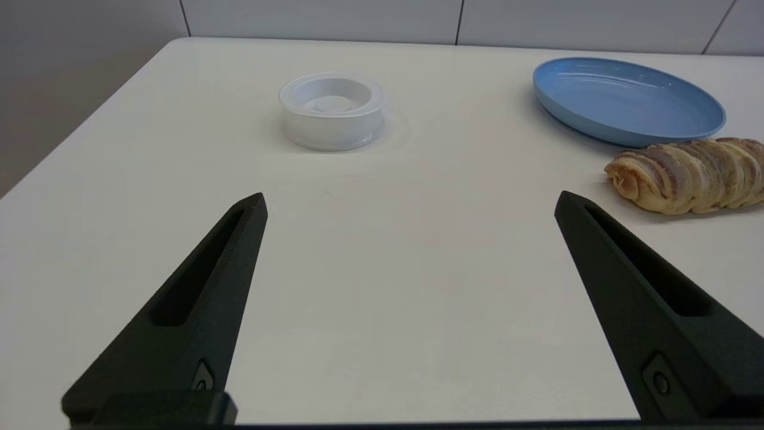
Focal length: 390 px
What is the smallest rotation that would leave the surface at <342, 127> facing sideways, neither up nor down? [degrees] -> 1
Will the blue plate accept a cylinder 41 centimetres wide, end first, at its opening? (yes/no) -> No
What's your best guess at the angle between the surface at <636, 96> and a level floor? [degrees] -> 7
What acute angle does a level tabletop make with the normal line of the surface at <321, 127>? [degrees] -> 2
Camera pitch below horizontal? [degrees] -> 43
